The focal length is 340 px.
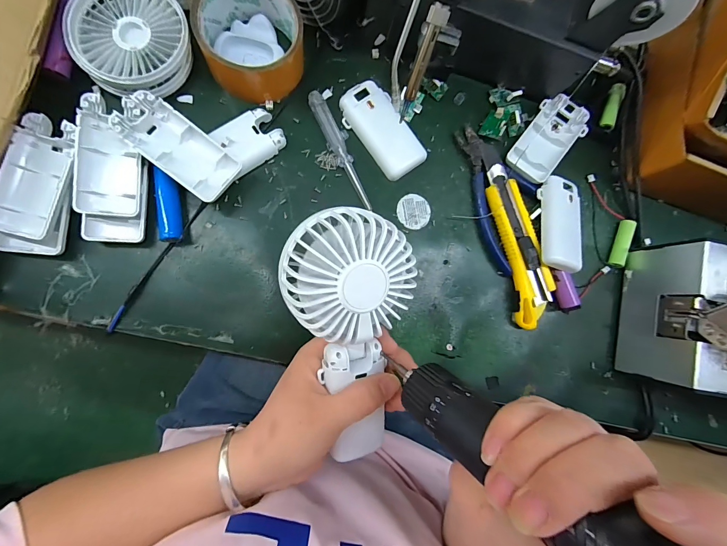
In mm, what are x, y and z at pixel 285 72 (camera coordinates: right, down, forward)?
(-70, -180, 309)

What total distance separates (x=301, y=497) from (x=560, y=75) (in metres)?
0.428

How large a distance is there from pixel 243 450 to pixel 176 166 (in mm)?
222

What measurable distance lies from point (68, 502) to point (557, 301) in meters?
0.436

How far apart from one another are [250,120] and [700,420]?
541 mm

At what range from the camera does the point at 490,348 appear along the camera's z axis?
332mm

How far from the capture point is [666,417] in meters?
0.355

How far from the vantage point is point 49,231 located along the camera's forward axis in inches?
10.42

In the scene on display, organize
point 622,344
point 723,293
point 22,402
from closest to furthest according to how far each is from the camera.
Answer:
point 723,293, point 622,344, point 22,402

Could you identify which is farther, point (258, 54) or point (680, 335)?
point (258, 54)

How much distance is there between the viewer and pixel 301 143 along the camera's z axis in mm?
324

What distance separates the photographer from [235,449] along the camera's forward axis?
0.779 ft

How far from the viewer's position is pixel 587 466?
0.419 ft

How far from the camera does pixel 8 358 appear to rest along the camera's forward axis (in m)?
0.901

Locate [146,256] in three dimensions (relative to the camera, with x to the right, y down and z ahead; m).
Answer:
(-0.187, -0.014, 0.296)

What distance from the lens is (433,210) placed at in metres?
0.335

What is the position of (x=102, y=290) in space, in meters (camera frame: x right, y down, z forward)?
(-0.220, 0.015, 0.290)

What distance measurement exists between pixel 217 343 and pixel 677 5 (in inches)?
17.02

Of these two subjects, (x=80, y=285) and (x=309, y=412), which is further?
(x=80, y=285)

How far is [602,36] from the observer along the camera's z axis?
0.277 meters

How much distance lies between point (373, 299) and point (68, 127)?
27.7cm

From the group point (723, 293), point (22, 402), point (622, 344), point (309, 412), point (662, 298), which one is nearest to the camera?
point (309, 412)

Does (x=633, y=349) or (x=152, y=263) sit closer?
(x=152, y=263)
